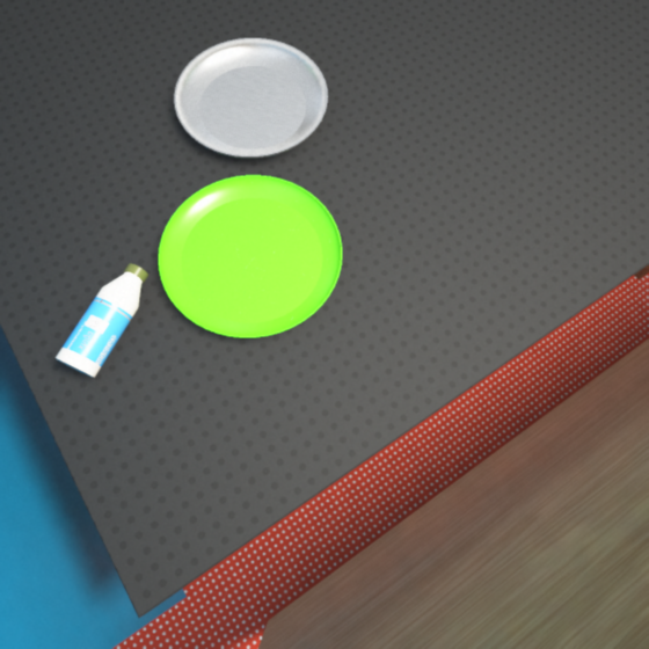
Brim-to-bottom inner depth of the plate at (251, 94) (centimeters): 2.5
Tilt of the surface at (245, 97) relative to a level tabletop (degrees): 0
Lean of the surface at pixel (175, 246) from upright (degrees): 64
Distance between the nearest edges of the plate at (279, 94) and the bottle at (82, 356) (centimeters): 22.6
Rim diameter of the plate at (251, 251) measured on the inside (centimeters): 26.0
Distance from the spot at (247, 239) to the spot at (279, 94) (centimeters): 28.4
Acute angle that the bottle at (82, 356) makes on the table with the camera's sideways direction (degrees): 66
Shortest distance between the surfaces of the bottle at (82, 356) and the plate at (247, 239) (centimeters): 1.6
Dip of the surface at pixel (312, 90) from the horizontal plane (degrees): 26
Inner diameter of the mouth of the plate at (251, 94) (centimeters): 24.3
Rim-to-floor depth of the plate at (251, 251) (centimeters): 1.9
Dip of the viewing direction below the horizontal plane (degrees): 69
